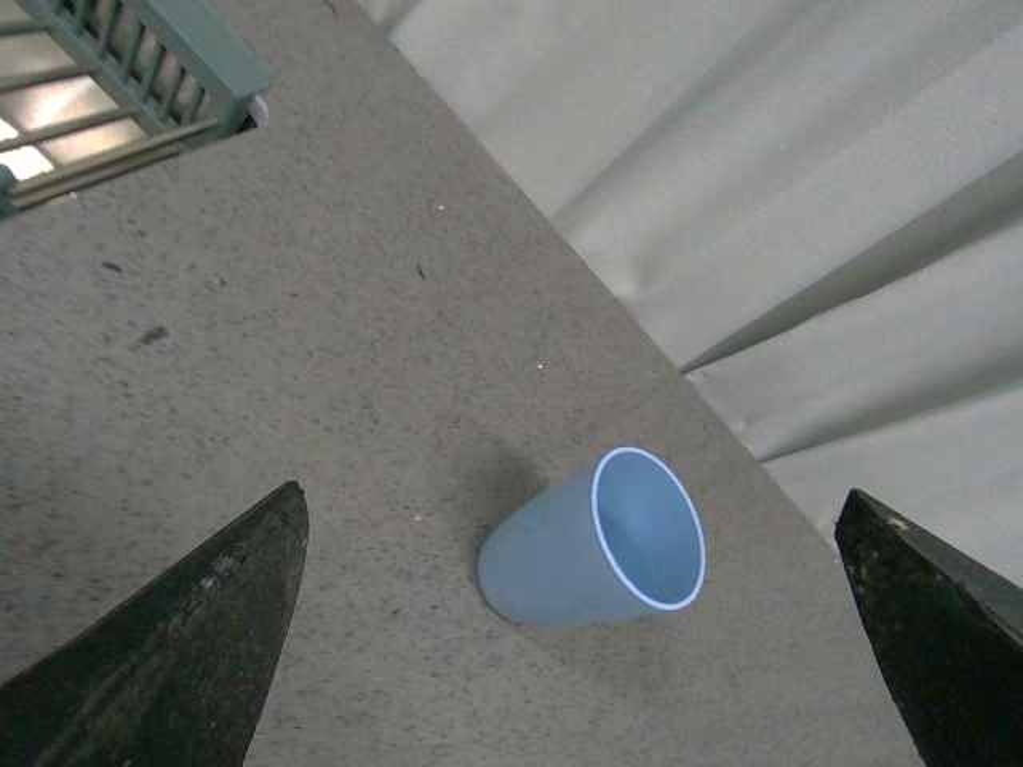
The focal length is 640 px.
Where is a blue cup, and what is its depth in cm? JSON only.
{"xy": [605, 547], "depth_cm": 27.0}
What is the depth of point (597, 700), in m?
0.368
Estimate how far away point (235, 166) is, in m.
0.365
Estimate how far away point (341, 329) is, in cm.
36.3
